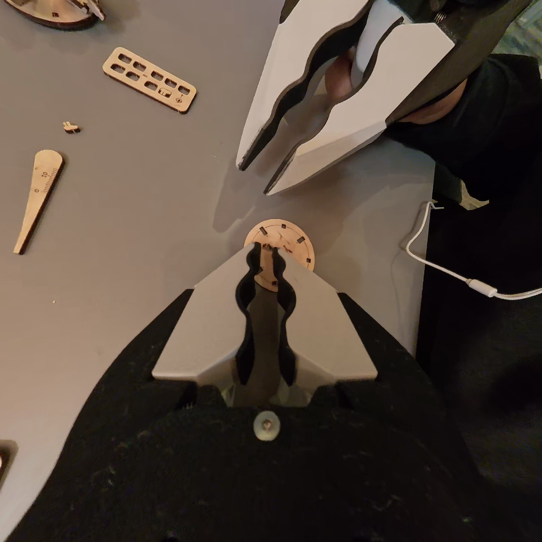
depth at pixel (194, 283):
13.9cm
depth at pixel (42, 39):
13.9cm
depth at pixel (304, 82):
10.8cm
depth at pixel (23, 246):
11.6cm
